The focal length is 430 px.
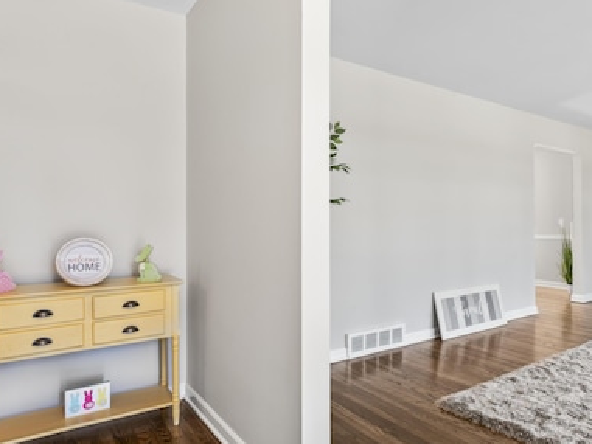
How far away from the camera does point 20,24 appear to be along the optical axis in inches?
95.1

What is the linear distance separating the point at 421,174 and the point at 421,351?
5.27ft

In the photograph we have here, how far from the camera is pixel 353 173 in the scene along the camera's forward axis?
3.54 metres

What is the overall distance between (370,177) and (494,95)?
1825mm

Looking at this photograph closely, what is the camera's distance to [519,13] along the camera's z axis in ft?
8.41

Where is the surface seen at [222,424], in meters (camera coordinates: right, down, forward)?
(-0.37, 1.05, 2.28)

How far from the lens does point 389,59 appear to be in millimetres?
3442

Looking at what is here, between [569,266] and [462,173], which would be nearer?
[462,173]

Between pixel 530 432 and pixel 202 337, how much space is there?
1.88 metres

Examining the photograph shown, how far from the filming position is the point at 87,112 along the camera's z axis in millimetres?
2568

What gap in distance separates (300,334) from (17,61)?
2.12 m

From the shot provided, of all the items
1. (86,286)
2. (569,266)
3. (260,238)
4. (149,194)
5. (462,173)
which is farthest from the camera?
(569,266)

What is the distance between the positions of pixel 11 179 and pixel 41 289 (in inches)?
24.6

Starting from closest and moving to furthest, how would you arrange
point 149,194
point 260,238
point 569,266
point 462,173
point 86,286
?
1. point 260,238
2. point 86,286
3. point 149,194
4. point 462,173
5. point 569,266

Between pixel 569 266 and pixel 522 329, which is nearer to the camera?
pixel 522 329

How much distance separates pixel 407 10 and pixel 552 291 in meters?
5.67

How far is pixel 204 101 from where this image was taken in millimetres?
2554

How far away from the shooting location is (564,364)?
3.15 metres

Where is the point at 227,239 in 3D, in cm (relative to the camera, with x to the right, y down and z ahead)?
(-35, 9, 227)

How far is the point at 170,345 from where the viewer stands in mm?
2743

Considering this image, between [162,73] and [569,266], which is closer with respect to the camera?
[162,73]

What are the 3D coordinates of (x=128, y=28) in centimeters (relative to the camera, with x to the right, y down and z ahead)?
(-100, -117, 268)

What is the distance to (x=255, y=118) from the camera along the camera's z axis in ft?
6.51
